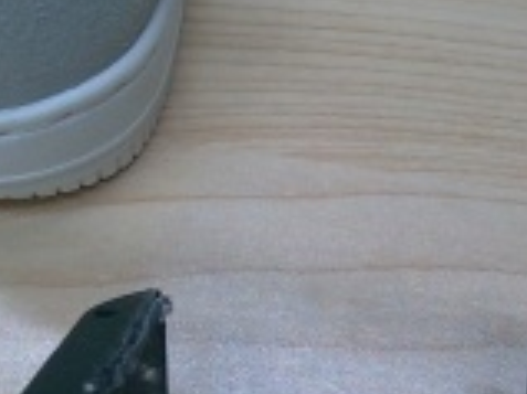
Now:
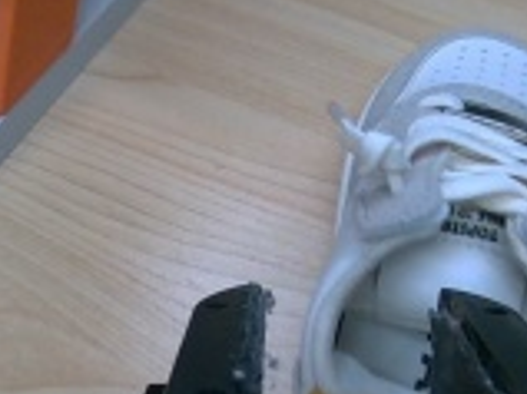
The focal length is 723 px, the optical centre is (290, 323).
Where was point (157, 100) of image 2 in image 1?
out of view
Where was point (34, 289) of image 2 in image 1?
out of view
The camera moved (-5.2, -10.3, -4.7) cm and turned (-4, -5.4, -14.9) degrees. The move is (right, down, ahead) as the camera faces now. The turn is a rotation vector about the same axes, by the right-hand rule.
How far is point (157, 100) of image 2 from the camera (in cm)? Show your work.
Match in image 1: out of view, so can't triangulate
Depth by eye ≈ 23.7 cm
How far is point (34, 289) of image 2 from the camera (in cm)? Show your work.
Match in image 1: out of view, so can't triangulate
Depth by eye ≈ 20.6 cm
